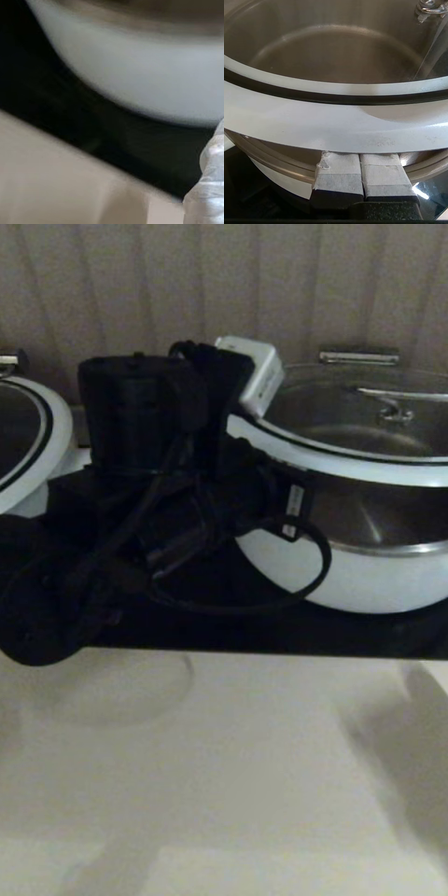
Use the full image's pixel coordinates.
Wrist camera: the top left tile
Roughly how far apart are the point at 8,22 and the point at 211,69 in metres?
0.229

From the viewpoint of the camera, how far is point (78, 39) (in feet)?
0.968

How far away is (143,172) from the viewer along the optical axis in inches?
12.92

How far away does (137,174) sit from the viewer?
0.328 m

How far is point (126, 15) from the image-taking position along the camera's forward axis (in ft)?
0.818

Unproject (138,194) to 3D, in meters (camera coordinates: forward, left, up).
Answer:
(0.321, -0.020, -0.058)

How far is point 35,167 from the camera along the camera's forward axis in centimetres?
35.0

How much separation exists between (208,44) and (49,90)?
174 mm

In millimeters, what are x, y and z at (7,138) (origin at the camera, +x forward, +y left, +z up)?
(368, 75, -21)

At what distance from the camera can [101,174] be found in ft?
1.099

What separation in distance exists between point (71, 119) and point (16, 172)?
0.183 feet

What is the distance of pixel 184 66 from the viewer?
26.9cm

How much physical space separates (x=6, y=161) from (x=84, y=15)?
146 millimetres

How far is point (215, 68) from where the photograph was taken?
26.4 centimetres
